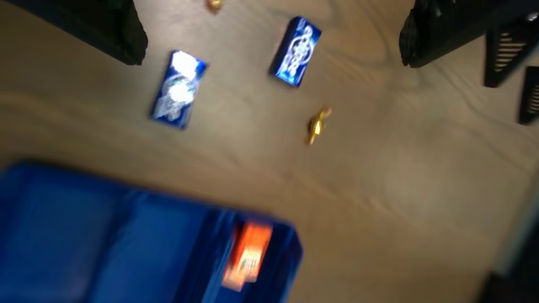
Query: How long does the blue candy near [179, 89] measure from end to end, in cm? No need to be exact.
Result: 8 cm
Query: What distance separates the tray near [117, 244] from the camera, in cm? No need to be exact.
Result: 31 cm
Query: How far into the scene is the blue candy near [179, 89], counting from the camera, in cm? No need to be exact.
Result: 28 cm
